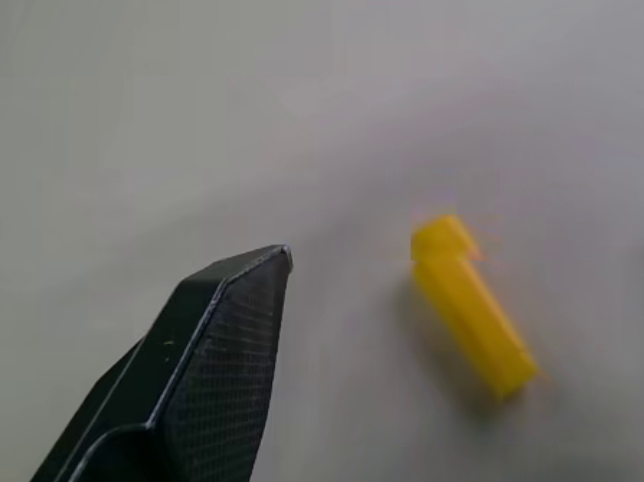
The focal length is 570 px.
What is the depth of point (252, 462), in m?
0.076
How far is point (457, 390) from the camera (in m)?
0.106
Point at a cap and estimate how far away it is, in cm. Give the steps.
Position in the image: (473, 308)
Edges: (424, 223), (511, 395)
Size in pixels = √((511 − 424)² + (395 − 223)²) = 193 px
True size ≈ 3.8 cm
Distance = focal length × true size ÷ size in pixels = 570 × 3.8 ÷ 193 = 11.2 cm
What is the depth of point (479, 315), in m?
0.108
